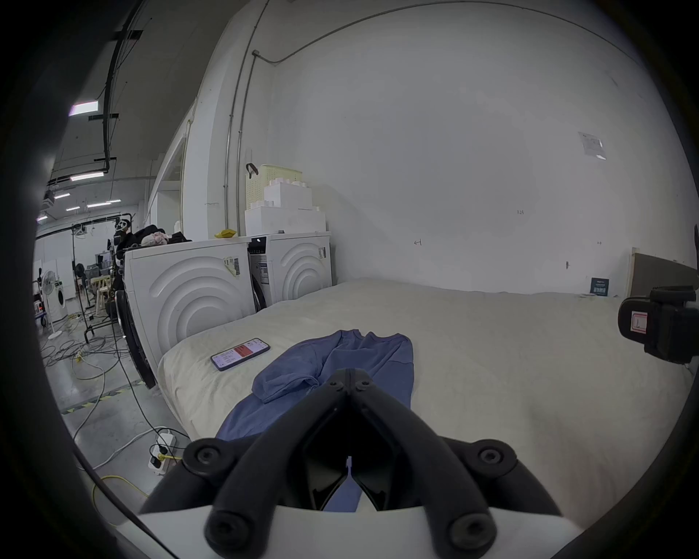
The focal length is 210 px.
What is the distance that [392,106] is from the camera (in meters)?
1.08

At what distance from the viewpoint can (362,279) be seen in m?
1.39

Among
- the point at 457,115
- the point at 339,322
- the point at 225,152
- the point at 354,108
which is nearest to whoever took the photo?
the point at 339,322

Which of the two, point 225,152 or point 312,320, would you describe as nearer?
point 312,320

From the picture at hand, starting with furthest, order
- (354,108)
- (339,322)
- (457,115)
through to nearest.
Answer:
(354,108) → (457,115) → (339,322)

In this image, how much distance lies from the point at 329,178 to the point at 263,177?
51.9 centimetres

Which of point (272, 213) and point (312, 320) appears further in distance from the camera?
point (272, 213)

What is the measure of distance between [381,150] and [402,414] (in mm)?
1486

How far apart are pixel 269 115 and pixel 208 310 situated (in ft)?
7.08

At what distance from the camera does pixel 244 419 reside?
277mm

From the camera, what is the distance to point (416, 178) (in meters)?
1.15

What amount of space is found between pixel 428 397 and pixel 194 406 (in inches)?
18.31

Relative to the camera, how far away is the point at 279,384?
0.35 meters

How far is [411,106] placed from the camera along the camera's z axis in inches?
40.02

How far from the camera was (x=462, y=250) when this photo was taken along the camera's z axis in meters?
1.10

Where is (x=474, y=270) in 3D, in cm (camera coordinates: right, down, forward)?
(73.2, -6.0, 107.3)

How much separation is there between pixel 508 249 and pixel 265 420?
4.286 feet

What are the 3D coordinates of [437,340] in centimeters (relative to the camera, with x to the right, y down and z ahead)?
(24.6, 17.0, 53.4)

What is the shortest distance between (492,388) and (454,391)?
0.277 feet

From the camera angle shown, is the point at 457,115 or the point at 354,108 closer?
the point at 457,115

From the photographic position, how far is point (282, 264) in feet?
3.44

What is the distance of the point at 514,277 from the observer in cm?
94.9

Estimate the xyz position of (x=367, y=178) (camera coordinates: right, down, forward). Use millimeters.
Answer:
(122, -698, 1305)
